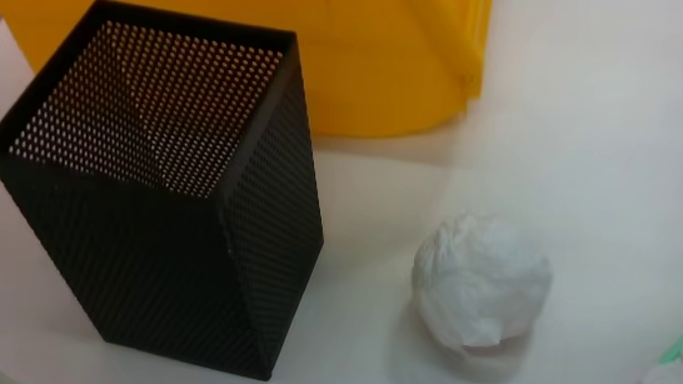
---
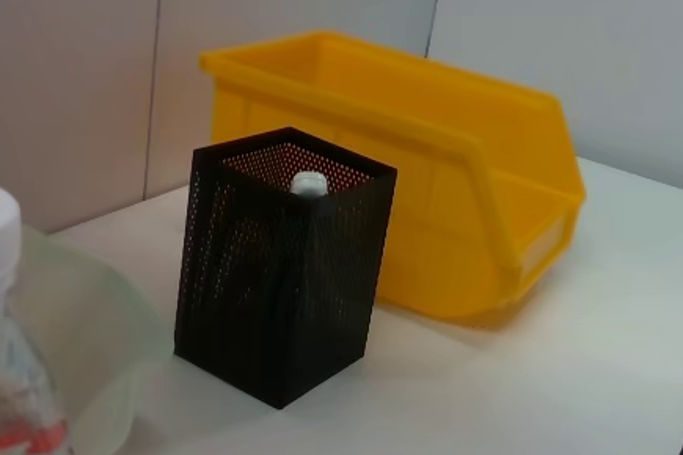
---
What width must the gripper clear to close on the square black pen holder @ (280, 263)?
around 0.099 m

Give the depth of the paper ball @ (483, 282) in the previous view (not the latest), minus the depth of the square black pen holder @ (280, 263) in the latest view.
-0.162 m

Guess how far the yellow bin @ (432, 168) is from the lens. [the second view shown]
around 0.527 m

